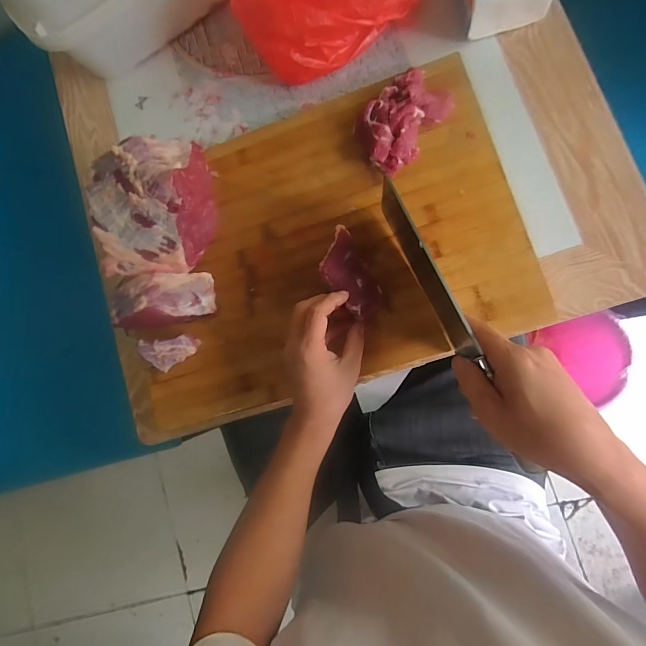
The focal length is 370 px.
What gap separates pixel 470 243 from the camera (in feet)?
1.402

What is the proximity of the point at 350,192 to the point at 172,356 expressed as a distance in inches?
11.85

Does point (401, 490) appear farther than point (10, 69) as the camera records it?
No

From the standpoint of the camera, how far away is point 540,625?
249mm

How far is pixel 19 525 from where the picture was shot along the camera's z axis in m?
1.275

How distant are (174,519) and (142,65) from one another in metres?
1.355

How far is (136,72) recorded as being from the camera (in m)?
0.533

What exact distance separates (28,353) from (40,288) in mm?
220

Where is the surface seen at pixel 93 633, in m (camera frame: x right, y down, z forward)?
(-0.834, 1.127, 1.343)

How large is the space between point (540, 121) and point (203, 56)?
1.550ft

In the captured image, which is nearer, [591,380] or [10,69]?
[591,380]

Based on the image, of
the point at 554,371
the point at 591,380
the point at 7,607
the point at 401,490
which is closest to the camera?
the point at 554,371

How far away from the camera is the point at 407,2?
0.459m

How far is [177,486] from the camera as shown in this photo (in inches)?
51.51

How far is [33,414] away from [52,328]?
0.290 meters

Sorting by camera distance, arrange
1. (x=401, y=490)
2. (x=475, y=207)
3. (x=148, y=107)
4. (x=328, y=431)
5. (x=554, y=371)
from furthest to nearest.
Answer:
(x=148, y=107) > (x=401, y=490) > (x=475, y=207) > (x=328, y=431) > (x=554, y=371)

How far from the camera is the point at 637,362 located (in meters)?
1.361

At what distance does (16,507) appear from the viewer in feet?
4.142

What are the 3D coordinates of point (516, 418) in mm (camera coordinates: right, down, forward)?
(142, 70, 271)

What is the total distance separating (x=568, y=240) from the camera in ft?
1.436

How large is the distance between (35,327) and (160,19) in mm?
1121

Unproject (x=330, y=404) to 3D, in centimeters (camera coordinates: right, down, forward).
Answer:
(0.7, 8.2, 37.5)

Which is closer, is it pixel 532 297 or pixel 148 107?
pixel 532 297
